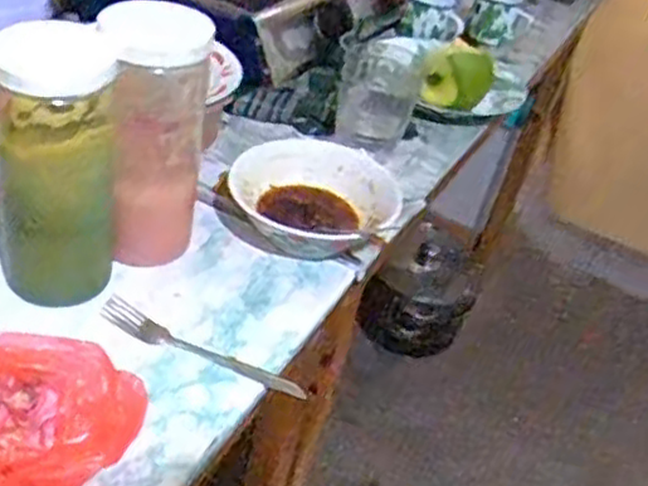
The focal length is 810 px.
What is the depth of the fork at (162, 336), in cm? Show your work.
Endpoints: (105, 302), (305, 400)
True span ~ 17.5 cm
Span in the image = sqrt((305 - 105)**2 + (400 - 302)**2) = 223 px
Distance from the camera = focal length * true span / span in the image = 810 * 17.5 / 223 = 63.6 cm
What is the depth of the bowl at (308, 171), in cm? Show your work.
Endpoints: (230, 194), (402, 194)
True span ~ 16.6 cm
Span in the image = 402 - 230 = 172 px
Distance from the camera = focal length * true span / span in the image = 810 * 16.6 / 172 = 78.2 cm
